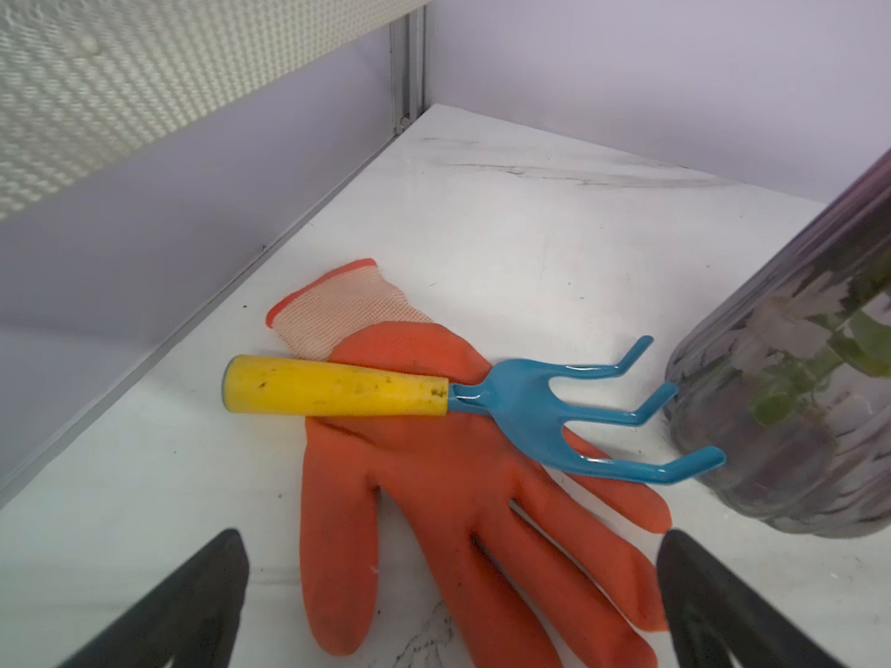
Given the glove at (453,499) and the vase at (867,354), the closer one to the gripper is the glove.
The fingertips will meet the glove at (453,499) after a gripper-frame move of 2 mm left, 45 mm down and 54 mm forward.
